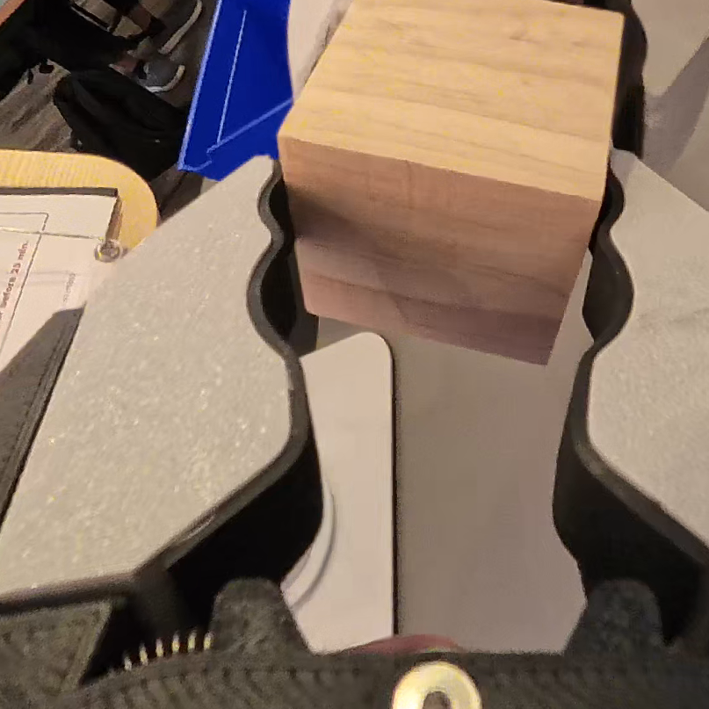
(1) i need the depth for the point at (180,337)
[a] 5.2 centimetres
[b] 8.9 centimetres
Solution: b
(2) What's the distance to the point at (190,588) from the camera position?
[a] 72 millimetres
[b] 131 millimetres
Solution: a
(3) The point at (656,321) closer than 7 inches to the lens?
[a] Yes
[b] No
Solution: a
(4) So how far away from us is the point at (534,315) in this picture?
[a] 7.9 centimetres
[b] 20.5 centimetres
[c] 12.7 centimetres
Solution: c
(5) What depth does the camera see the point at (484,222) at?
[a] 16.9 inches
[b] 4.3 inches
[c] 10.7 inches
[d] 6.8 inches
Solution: b
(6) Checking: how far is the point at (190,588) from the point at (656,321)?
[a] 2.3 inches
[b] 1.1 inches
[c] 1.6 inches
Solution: a
